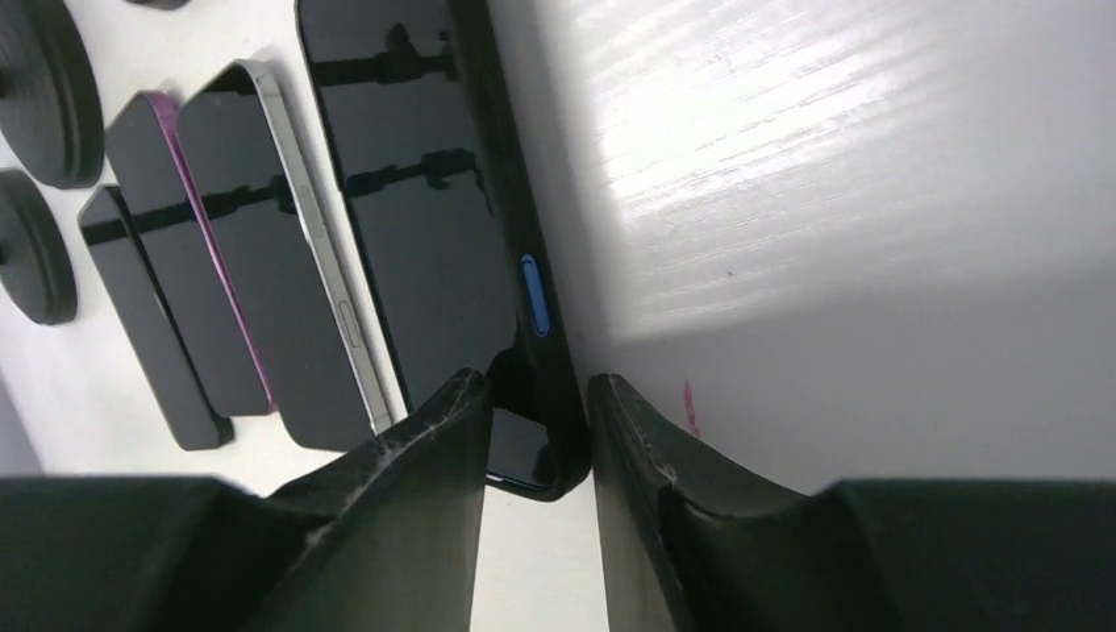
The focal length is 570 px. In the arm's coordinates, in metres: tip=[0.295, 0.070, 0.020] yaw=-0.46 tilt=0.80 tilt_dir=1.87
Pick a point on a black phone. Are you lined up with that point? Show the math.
Black phone: pixel (400, 53)
Going straight down, the gripper lands at: (544, 383)
Error right in the picture ≈ -0.042 m
Error up in the picture ≈ 0.081 m
Picture right, in the arm's axes = (cos(yaw), sin(yaw)) = (cos(-0.46), sin(-0.46)) = (0.896, -0.444)
Picture up, in the arm's axes = (-sin(yaw), cos(yaw)) = (0.444, 0.896)
Move = error right × picture right + error up × picture up = -0.042 × (0.896, -0.444) + 0.081 × (0.444, 0.896) = (-0.002, 0.091) m
Goal = tip + move = (0.295, 0.070) + (-0.002, 0.091) = (0.293, 0.161) m
Distance to move = √((-0.002)² + 0.091²) = 0.091 m
Lined up (within 0.02 m)? 0.091 ≥ 0.02, so no
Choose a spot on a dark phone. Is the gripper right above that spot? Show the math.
Dark phone: pixel (141, 141)
Going straight down, the gripper lands at: (544, 383)
Error right in the picture ≈ -0.217 m
Error up in the picture ≈ 0.054 m
Picture right, in the arm's axes = (cos(yaw), sin(yaw)) = (cos(-0.46), sin(-0.46)) = (0.896, -0.444)
Picture up, in the arm's axes = (-sin(yaw), cos(yaw)) = (0.444, 0.896)
Move = error right × picture right + error up × picture up = -0.217 × (0.896, -0.444) + 0.054 × (0.444, 0.896) = (-0.170, 0.145) m
Goal = tip + move = (0.295, 0.070) + (-0.170, 0.145) = (0.125, 0.215) m
Distance to move = √((-0.170)² + 0.145²) = 0.223 m
Lined up (within 0.02 m)? 0.223 ≥ 0.02, so no
